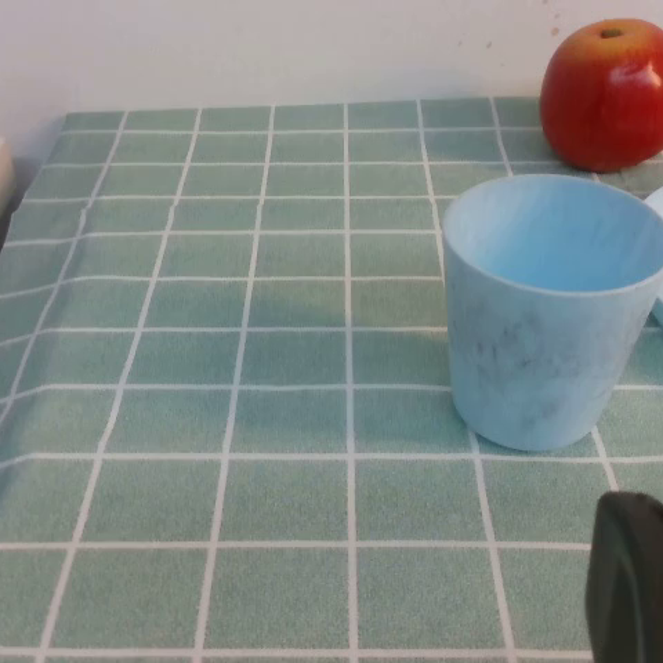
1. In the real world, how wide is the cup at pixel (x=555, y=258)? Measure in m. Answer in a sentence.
From the image, the width of the cup at pixel (x=555, y=258) is estimated at 0.069 m.
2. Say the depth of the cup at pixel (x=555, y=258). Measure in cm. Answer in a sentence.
Relative to the camera, the cup at pixel (x=555, y=258) sits at a depth of 33.8 cm.
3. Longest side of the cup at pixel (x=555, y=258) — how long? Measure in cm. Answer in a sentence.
The longest measurement of the cup at pixel (x=555, y=258) is around 10.6 cm.
